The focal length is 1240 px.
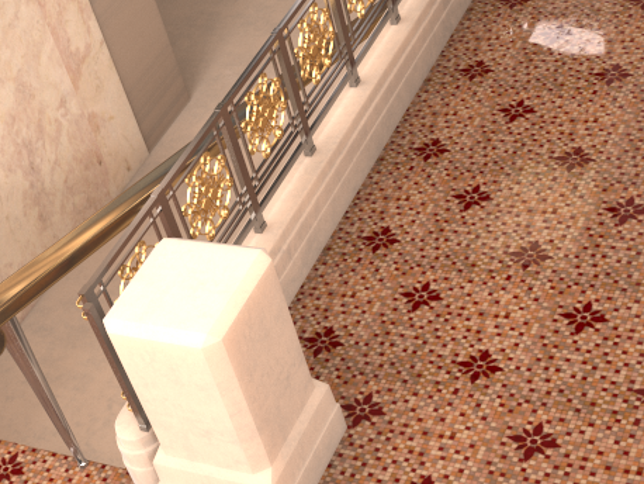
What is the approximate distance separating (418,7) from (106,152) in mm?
5505

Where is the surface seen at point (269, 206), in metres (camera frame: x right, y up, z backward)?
(-0.19, 0.13, -4.55)

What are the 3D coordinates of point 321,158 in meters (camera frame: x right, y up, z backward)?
(-0.01, 0.31, -4.70)

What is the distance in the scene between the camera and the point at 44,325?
950 centimetres

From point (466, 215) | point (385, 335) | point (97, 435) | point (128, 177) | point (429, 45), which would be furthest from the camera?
point (128, 177)

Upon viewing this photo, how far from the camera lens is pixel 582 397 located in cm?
387

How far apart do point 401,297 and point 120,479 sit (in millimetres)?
1171

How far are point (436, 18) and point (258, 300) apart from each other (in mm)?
2411

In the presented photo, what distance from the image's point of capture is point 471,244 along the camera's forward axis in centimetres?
453

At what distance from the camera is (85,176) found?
10.2 metres

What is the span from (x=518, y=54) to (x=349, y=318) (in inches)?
63.9

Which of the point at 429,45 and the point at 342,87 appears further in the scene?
the point at 429,45

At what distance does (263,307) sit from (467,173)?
1626 millimetres

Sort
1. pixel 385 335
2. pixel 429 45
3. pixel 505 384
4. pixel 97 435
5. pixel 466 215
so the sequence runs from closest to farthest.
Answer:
pixel 505 384 → pixel 385 335 → pixel 466 215 → pixel 429 45 → pixel 97 435

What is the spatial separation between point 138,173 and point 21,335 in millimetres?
7162

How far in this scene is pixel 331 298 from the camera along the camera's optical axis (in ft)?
14.7

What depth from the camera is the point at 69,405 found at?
8.74 m

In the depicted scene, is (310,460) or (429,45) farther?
(429,45)

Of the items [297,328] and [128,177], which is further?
[128,177]

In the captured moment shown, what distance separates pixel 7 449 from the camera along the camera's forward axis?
4.25 metres

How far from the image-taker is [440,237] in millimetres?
4593

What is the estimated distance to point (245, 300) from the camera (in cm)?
335

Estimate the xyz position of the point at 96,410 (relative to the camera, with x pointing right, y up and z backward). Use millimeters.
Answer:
(-1601, -1192, -8648)
